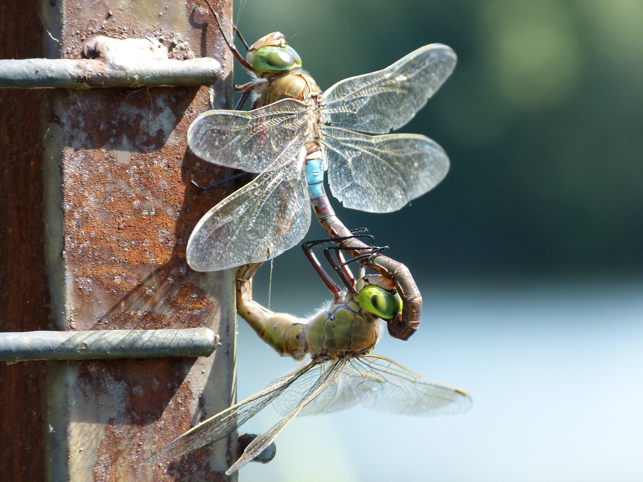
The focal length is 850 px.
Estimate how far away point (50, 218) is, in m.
0.16
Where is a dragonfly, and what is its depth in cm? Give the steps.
Position in the image: (312, 150)
Opposite edges: (188, 239), (453, 67)
Apparent span = √((453 - 188)² + (239 - 67)²) = 316 px
Actual span ≈ 7.6 cm
Depth = focal length · actual span / apparent span = 850 · 7.6 / 316 = 20.4 cm
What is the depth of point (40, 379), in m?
0.17
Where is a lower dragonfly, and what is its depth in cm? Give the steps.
Position in the image: (328, 361)
Opposite edges: (146, 461), (398, 309)
Apparent span = √((398 - 146)² + (461 - 309)²) = 294 px
Actual span ≈ 7.4 cm
Depth = focal length · actual span / apparent span = 850 · 7.4 / 294 = 21.4 cm
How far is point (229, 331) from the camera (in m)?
0.18
